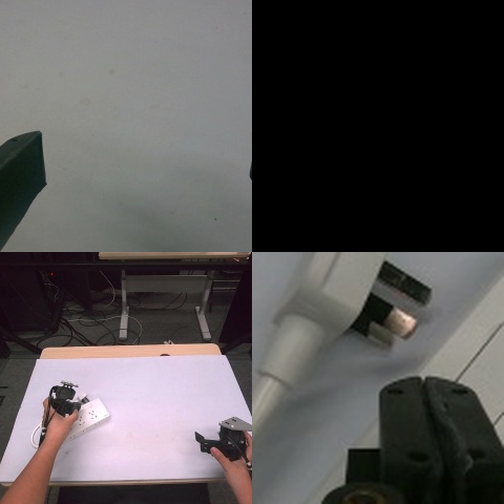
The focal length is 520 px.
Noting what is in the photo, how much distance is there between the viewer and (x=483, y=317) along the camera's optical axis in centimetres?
13.4

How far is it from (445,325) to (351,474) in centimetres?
8.4

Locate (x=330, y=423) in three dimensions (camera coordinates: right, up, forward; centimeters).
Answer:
(-1.4, -1.3, 14.9)

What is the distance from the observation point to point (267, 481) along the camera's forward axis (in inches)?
5.65

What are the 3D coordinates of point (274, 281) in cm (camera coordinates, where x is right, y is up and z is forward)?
(-3.2, 2.9, 16.4)

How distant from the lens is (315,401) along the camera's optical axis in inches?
5.96

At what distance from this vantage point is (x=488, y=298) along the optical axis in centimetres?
13.6

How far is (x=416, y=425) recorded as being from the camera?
0.291 feet

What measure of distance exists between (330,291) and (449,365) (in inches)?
1.34

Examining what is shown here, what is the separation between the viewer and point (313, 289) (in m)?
0.124

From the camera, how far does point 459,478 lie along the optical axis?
0.255 feet

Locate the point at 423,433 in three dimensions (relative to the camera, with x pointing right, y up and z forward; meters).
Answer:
(0.008, -0.009, 0.086)

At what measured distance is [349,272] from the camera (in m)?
0.128

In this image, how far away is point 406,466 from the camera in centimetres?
7.8
